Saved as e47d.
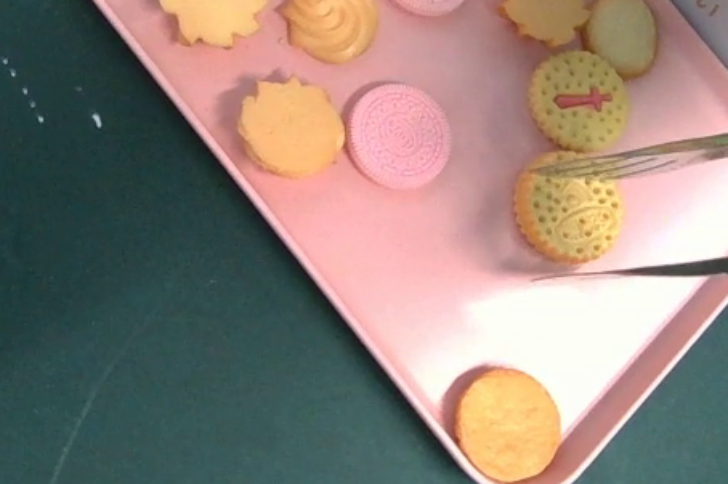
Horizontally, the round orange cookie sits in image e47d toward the right.
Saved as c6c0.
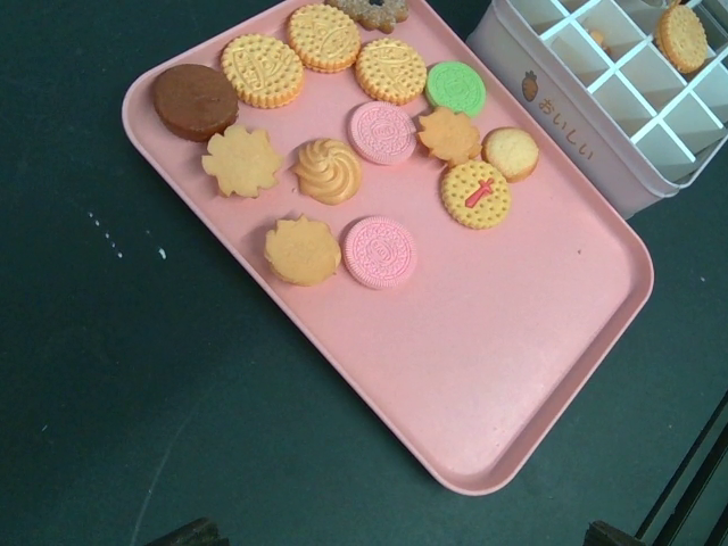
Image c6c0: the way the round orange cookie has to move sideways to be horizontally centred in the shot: left.
